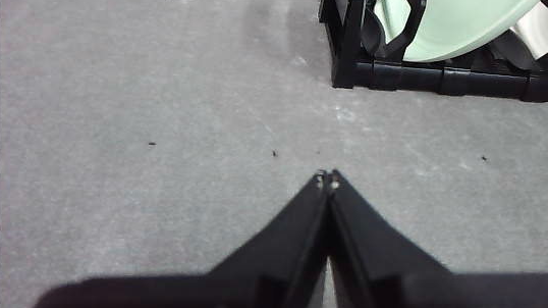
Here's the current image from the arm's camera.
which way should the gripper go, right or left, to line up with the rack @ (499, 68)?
right
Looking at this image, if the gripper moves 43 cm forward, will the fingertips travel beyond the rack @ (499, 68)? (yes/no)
Yes.
